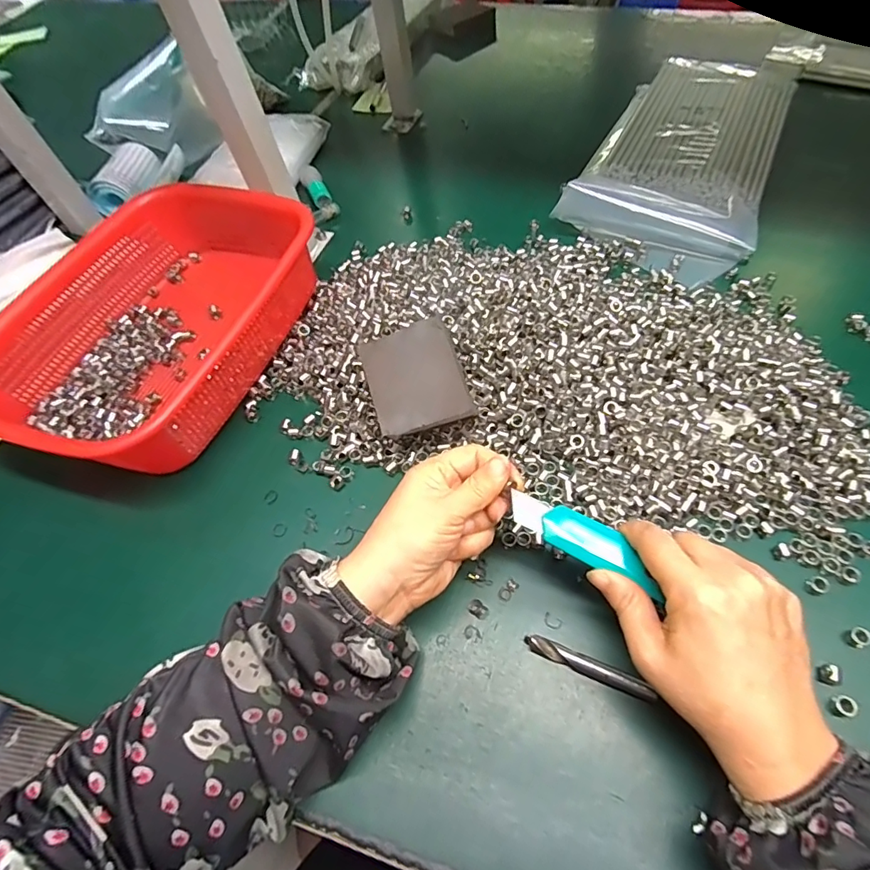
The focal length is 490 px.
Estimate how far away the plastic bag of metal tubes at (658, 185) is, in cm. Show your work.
Edge pixels: (747, 66), (646, 268)
Real size ≈ 26.9 cm
Size in the image = √((747 − 646)² + (268 − 66)²) = 226 px
Distance from the camera = focal length × real size / size in the image = 490 × 26.9 / 226 = 58.3 cm
